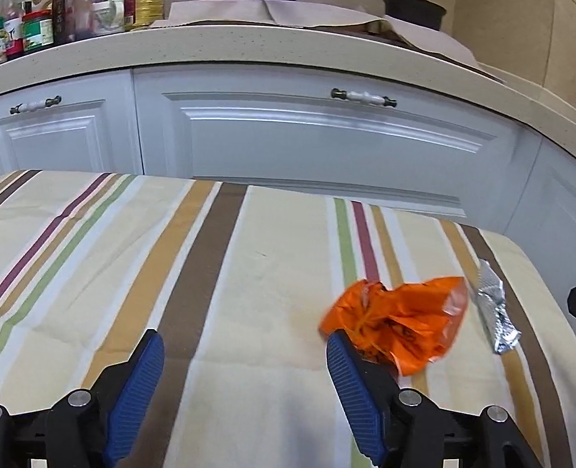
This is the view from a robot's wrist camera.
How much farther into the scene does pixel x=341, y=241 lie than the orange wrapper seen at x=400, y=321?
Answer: Around 125 millimeters deeper.
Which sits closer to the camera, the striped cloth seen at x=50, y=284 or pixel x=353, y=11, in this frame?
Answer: The striped cloth seen at x=50, y=284 is closer to the camera.
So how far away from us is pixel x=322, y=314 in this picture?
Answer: Somewhere near 218 millimeters.
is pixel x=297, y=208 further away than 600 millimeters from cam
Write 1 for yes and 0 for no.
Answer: 0
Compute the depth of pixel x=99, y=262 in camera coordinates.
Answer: I'd estimate 229 millimeters.
